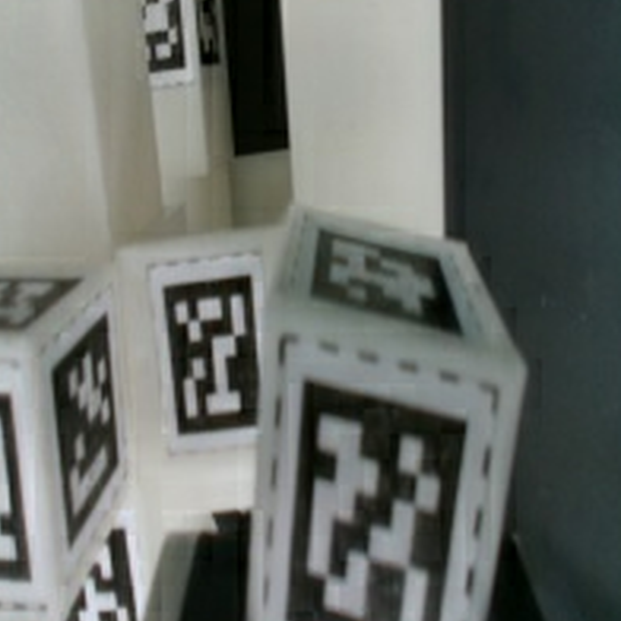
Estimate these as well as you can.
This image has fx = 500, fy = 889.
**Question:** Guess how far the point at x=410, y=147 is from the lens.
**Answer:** 10.2 cm

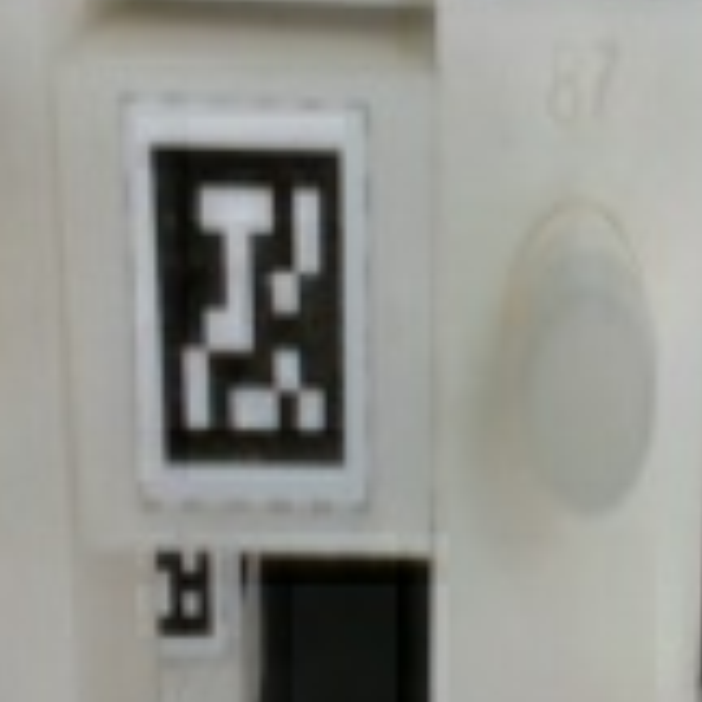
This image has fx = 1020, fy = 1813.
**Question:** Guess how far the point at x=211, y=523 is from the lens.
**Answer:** 11.3 cm

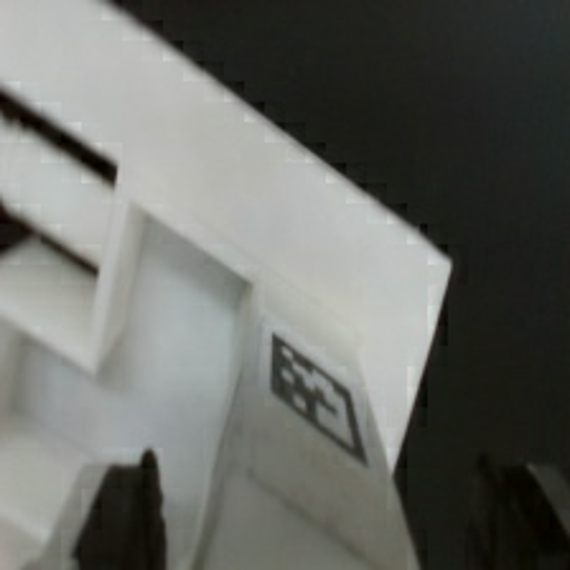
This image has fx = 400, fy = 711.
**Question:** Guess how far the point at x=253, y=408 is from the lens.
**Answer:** 6.8 cm

